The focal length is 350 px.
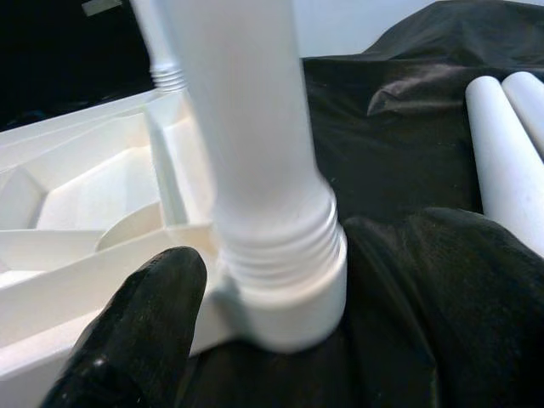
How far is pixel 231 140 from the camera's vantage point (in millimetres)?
89

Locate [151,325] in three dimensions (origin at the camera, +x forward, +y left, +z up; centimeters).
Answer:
(6.9, 2.4, -2.5)

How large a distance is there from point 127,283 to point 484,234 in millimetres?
77

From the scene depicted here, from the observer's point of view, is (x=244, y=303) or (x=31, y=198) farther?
(x=31, y=198)

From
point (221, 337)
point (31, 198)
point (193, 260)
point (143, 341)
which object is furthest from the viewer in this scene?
point (31, 198)

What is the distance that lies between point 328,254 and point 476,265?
0.052 metres

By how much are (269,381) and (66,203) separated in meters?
0.200

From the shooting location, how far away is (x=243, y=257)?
10.9 cm

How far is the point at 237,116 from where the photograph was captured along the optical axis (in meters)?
0.086

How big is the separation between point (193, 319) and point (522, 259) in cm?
7.4

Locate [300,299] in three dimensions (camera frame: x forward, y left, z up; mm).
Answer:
(113, -9, -33)

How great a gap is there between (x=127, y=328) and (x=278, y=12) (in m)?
0.067

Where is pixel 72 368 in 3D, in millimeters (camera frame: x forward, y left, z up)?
(57, 33, -28)

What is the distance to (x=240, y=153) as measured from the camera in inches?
3.60

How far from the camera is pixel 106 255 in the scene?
0.122m

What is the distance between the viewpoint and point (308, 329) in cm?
12.1

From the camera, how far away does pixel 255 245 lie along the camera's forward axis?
0.342ft

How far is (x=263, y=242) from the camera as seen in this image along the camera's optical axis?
0.340ft

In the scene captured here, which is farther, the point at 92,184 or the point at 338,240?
the point at 92,184

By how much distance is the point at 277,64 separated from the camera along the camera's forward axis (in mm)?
76

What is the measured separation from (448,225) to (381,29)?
0.474 metres

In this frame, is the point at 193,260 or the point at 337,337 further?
the point at 337,337

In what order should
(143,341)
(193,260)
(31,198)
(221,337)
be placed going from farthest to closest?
(31,198) → (221,337) → (193,260) → (143,341)
